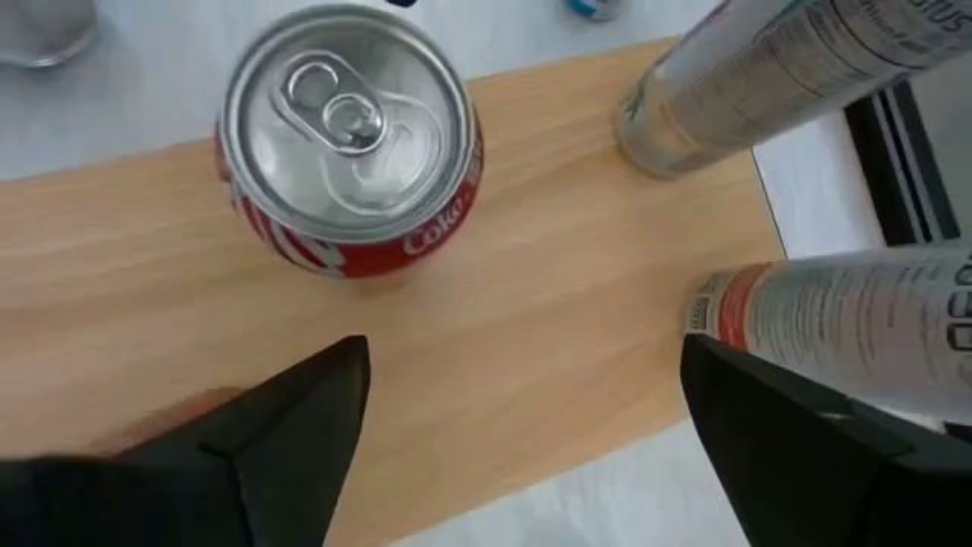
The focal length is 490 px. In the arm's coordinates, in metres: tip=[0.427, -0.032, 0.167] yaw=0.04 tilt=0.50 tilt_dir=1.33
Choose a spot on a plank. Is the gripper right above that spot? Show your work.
Plank: pixel (501, 350)
Going straight down, the gripper lands at: (465, 344)
Gap right in the image ~ 0.018 m
Gap up in the image ~ -0.003 m
Image right, in the arm's axes = (cos(yaw), sin(yaw)) = (cos(0.04), sin(0.04)) = (0.999, 0.040)
Image up, in the arm's axes = (-sin(yaw), cos(yaw)) = (-0.040, 0.999)
Move = gap right * image right + gap up * image up = 0.018 * (0.999, 0.040) + (-0.003) * (-0.040, 0.999) = (0.018, -0.002) m
Target = tip + move = (0.427, -0.032) + (0.018, -0.002) = (0.445, -0.034) m
Length of the move = sqrt(0.018**2 + (-0.002)**2) = 0.018 m
Lined up (within 0.02 m)? 0.018 < 0.02, so yes
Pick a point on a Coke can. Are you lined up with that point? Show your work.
Coke can: pixel (350, 145)
Going straight down, the gripper lands at: (465, 344)
Gap right in the image ~ -0.040 m
Gap up in the image ~ 0.047 m
Image right, in the arm's axes = (cos(yaw), sin(yaw)) = (cos(0.04), sin(0.04)) = (0.999, 0.040)
Image up, in the arm's axes = (-sin(yaw), cos(yaw)) = (-0.040, 0.999)
Move = gap right * image right + gap up * image up = -0.040 * (0.999, 0.040) + 0.047 * (-0.040, 0.999) = (-0.042, 0.045) m
Target = tip + move = (0.427, -0.032) + (-0.042, 0.045) = (0.385, 0.013) m
Length of the move = sqrt((-0.042)**2 + 0.045**2) = 0.062 m
Lined up (within 0.02 m)? 0.062 >= 0.02, so no
